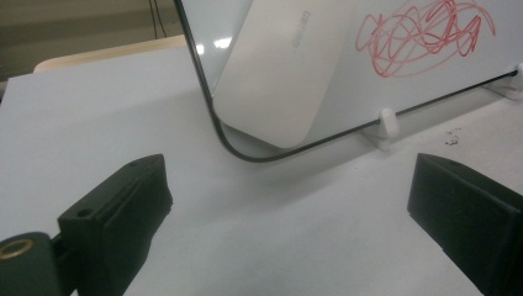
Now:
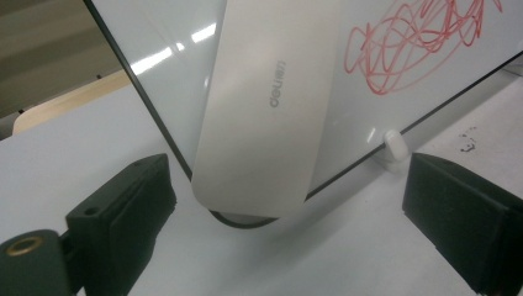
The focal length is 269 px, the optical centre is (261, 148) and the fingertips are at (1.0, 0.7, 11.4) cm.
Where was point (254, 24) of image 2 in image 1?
out of view
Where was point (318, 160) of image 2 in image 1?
[319, 114]
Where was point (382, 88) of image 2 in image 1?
[385, 71]
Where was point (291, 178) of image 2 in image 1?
[295, 111]
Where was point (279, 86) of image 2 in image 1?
[301, 31]
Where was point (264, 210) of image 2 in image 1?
[268, 133]
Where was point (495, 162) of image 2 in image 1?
[473, 156]
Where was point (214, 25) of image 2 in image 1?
out of view
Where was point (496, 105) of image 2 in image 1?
[480, 115]
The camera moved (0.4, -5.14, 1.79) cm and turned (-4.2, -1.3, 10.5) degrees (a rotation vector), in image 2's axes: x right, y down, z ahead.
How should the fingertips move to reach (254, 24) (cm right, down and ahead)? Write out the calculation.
Match in image 1: out of view, so can't triangulate
Depth by eye ≈ 13.7 cm
Right of the camera = (x − centre x) × depth ÷ focal length = (254 − 261) × 13.7 ÷ 269 = -0.4 cm
Down from the camera = (y − centre y) × depth ÷ focal length = (24 − 148) × 13.7 ÷ 269 = -6.3 cm
From the fingertips = (right, down, depth) − fingertips = (-0.4, -6.3, 13.7) − (1.0, 0.7, 11.4) = (-1.4, -7.0, 2.3) cm
Would closing now pinch that exact spot? no
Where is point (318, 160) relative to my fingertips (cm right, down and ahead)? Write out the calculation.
Match in image 1: (319, 114)
Lens distortion: small
Without the rotation = (319, 114) rotated by (4.2, 1.3, -10.5) degrees = (317, 83)
Disparity in y = 83 − 160 = -77 px
Pixels from centre = 83 − 148 = -65 px
Depth = (focal length × move down − pixels from centre × move ahead) ÷ disparity = (269 × (-5.14) − (-65) × 1.79) ÷ (-77) = (-1382.66 − (-116.35)) ÷ (-77) = -1266.31 ÷ (-77) = 16.4 cm
Right of the camera = (x − centre x) × depth ÷ focal length = (318 − 261) × 16.4 ÷ 269 = 3.5 cm
Down from the camera = (y − centre y) × depth ÷ focal length = (160 − 148) × 16.4 ÷ 269 = 0.7 cm
From the fingertips = (right, down, depth) − fingertips = (3.5, 0.7, 16.4) − (1.0, 0.7, 11.4) = (2.5, 0.0, 5.0) cm
Would closing now pinch that exact spot? no
